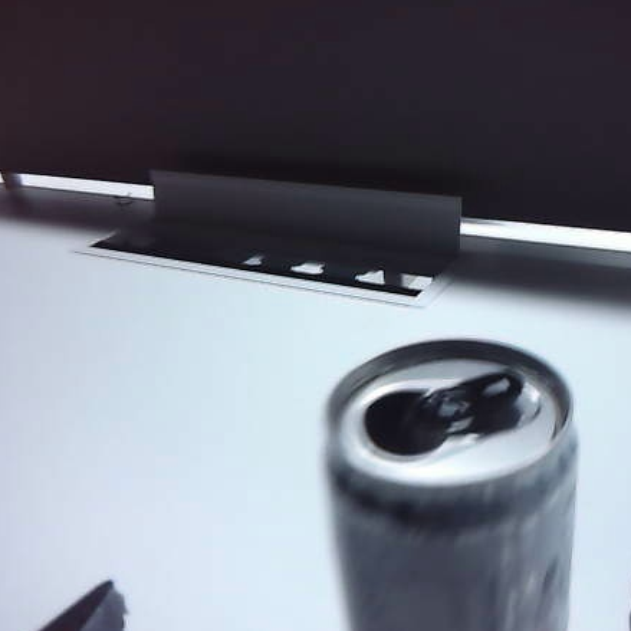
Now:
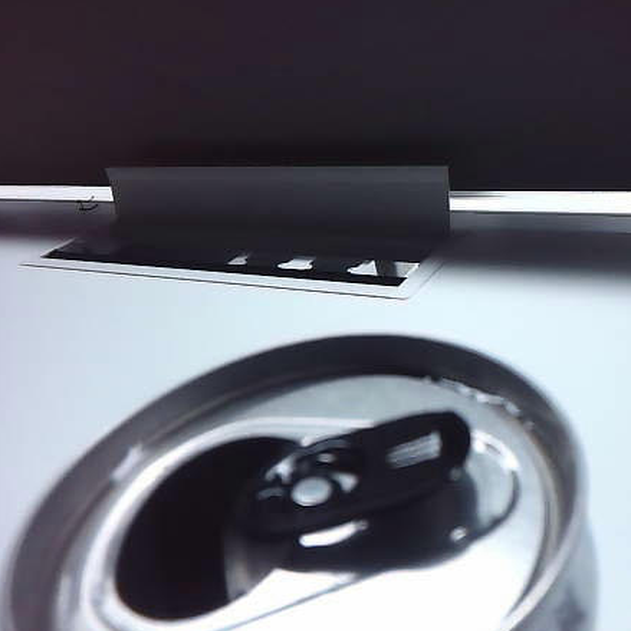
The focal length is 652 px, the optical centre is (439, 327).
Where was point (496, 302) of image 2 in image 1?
[497, 315]
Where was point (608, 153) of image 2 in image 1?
[596, 198]
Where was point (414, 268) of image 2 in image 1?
[429, 281]
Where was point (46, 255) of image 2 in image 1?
[93, 244]
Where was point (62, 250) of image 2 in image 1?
[107, 241]
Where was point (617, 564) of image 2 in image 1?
[589, 511]
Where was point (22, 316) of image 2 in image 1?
[80, 298]
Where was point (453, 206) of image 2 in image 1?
[462, 231]
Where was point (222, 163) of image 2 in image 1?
[256, 175]
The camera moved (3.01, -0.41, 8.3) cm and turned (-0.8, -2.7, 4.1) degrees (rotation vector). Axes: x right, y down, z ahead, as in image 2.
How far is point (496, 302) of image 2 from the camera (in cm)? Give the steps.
In image 1: (497, 315)
Lens distortion: small
Corrected for the turn = (497, 315) rotated by (0.8, 2.7, -4.1) degrees = (527, 301)
Disparity in x = 527 - 496 = 31 px
Pixels from centre = 527 - 439 = 88 px
Depth = (focal length * move right - pixels from centre * move ahead) / disparity = (652 * 3.01 - 88 * 8.3) / 31 = (1962.52 - 730.4) / 31 = 1232.12 / 31 = 39.7 cm
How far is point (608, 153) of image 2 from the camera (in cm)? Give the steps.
In image 1: (596, 198)
Lens distortion: small
Corrected for the turn = (596, 198) rotated by (0.8, 2.7, -4.1) degrees = (619, 175)
Disparity in y = 175 - 153 = 22 px
Pixels from centre = 175 - 327 = -152 px
Depth = (focal length * move down - pixels from centre * move ahead) / disparity = (652 * (-0.41) - (-152) * 8.3) / 22 = (-267.32 - (-1261.6)) / 22 = 994.28 / 22 = 45.2 cm
